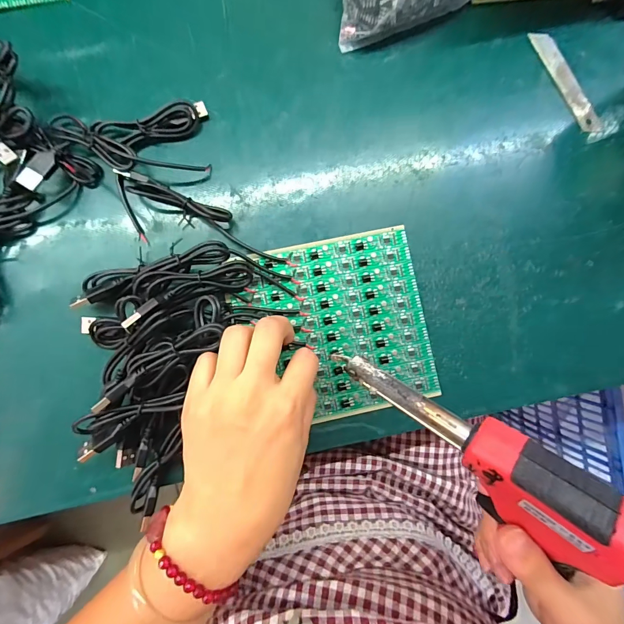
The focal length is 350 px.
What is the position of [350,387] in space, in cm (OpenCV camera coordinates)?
(3.1, 6.0, 27.9)

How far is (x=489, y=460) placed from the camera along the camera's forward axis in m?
0.183

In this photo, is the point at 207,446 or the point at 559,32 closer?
the point at 207,446

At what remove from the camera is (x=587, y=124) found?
29.8cm

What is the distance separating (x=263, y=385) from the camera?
0.662ft

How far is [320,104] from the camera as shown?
288mm

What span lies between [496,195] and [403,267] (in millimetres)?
105

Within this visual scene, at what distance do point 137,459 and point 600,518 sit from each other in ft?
0.893

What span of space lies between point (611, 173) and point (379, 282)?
0.226m

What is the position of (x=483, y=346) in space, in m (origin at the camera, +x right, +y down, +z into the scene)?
(0.142, 0.029, 0.287)

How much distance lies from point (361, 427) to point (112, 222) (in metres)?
0.257

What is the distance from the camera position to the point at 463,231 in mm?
294

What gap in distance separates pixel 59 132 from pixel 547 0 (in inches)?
16.56

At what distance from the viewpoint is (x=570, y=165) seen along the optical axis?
298 millimetres

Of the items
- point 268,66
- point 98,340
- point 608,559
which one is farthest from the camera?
point 268,66

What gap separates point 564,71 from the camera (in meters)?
0.297

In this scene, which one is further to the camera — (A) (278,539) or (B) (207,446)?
(A) (278,539)

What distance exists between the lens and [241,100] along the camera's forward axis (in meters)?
0.286

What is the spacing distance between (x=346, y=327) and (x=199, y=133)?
0.199m

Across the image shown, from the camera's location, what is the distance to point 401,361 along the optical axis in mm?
282

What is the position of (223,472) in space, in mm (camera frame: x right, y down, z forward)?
(-49, 90, 194)

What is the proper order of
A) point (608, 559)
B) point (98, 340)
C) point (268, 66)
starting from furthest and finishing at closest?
point (268, 66), point (98, 340), point (608, 559)
